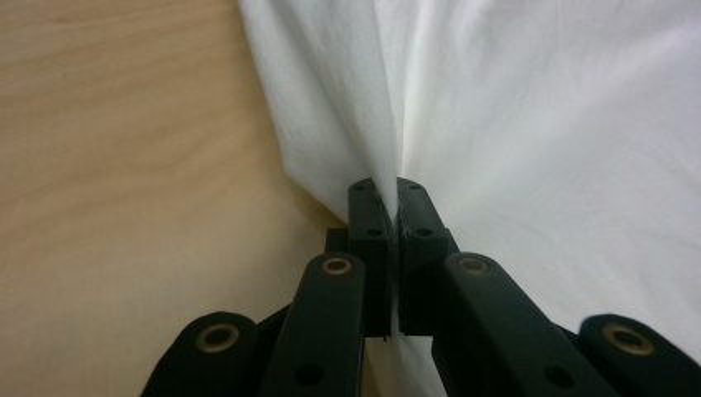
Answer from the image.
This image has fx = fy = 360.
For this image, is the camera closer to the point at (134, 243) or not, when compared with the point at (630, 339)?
No
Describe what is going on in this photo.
A black gripper has its two fingers closed on a fold of white fabric. The fabric spreads over the right side of the view, and a light wood-grain surface is visible on the left.
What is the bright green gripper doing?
The gripper is black, not bright green, and it is pinching some fabric.
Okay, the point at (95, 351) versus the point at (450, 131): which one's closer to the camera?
The point at (95, 351)
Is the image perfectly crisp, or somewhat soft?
Somewhat soft
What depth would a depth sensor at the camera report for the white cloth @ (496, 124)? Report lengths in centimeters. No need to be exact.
15cm
